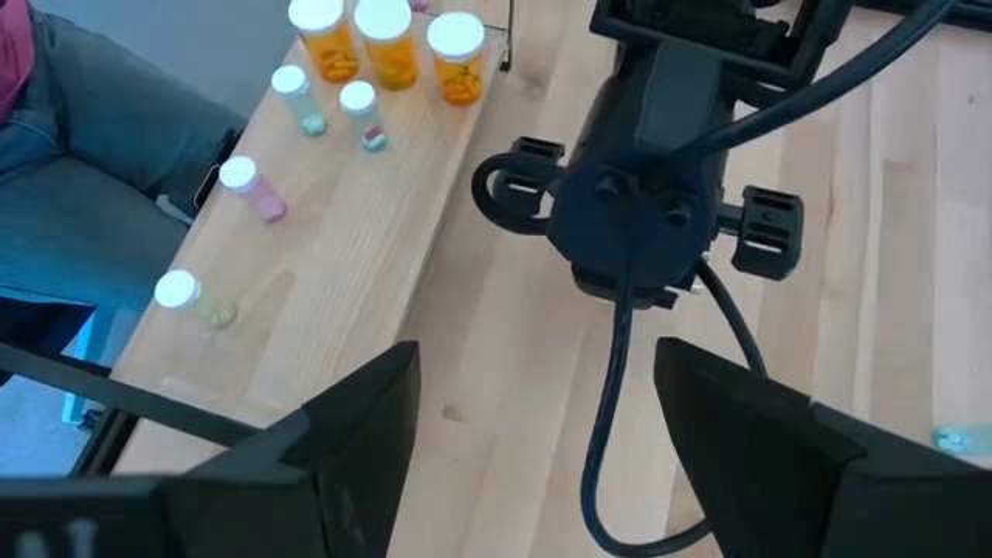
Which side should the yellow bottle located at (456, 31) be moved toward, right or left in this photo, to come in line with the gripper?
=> right
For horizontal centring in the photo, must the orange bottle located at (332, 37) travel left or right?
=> right
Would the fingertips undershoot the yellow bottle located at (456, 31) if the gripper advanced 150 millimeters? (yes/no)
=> yes
